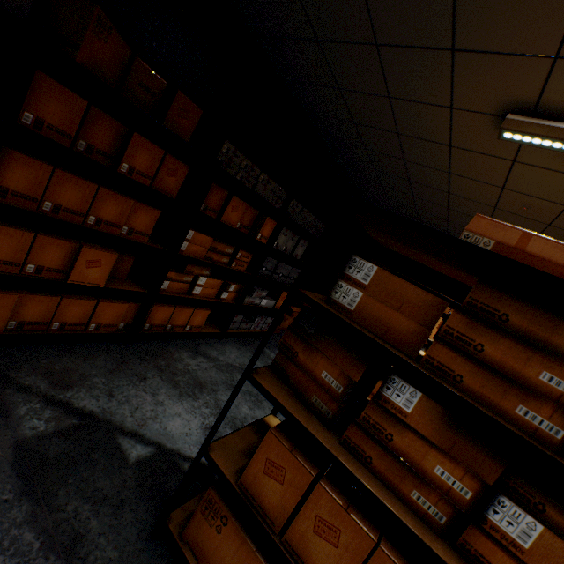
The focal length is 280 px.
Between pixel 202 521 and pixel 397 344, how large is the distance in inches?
45.7

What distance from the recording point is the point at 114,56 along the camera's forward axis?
65.1 inches

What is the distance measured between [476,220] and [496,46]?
3.62 feet

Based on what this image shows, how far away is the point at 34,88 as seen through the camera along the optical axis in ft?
4.64

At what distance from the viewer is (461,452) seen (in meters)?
0.88

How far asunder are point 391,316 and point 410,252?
0.45 m

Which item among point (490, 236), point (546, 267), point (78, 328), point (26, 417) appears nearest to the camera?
point (546, 267)

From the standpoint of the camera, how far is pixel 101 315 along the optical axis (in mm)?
2279

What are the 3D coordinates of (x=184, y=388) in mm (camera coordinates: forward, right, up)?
(2426, -838, -913)

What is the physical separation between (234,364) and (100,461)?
178 cm

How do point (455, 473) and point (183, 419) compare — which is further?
point (183, 419)

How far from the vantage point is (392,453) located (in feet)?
3.19

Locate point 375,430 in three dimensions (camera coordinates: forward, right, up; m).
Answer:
(1.01, 0.34, -0.53)

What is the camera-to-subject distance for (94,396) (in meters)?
1.89

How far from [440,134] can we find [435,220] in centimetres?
235

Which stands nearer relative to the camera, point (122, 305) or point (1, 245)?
point (1, 245)

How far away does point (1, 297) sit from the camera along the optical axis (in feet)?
5.66

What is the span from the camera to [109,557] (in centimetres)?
119

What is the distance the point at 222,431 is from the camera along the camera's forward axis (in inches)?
86.2

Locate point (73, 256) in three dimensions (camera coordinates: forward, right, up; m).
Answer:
(1.93, -1.42, 0.18)

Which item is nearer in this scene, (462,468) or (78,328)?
(462,468)

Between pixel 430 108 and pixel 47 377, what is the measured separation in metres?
3.34

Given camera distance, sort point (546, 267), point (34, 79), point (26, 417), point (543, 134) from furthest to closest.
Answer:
point (543, 134) > point (26, 417) > point (34, 79) > point (546, 267)
